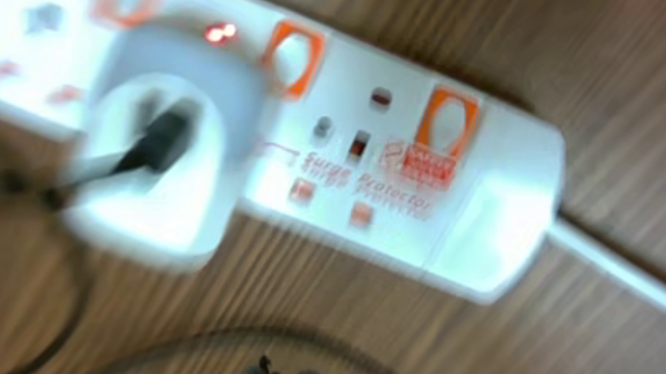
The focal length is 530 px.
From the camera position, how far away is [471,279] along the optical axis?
196 mm

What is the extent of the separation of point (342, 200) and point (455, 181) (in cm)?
3.9

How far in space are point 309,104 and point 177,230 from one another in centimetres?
5.8

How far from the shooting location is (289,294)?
0.23 meters

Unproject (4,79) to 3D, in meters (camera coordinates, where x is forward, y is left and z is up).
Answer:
(0.173, 0.112, 0.037)

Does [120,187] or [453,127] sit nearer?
[120,187]

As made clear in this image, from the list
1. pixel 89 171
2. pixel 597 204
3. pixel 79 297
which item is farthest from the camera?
pixel 79 297

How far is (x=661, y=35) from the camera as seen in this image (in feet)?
0.62

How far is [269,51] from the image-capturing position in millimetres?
171

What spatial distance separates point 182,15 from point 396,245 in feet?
0.35

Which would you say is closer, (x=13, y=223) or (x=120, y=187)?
(x=120, y=187)

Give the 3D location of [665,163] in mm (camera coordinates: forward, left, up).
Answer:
(207, -123, 9)

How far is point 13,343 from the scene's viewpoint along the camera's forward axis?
0.807 feet

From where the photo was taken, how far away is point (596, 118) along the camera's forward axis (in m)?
0.20

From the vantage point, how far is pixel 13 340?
0.804ft

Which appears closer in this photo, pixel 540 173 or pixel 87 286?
pixel 540 173

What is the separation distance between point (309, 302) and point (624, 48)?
0.15m

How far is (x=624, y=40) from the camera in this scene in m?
0.19

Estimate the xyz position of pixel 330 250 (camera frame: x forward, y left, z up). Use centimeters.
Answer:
(22.4, 0.1, -2.7)

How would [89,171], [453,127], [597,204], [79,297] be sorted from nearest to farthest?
[89,171] → [453,127] → [597,204] → [79,297]

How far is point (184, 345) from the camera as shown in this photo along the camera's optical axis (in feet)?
0.80

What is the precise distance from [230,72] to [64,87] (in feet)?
0.23

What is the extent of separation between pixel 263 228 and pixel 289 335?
0.05 m
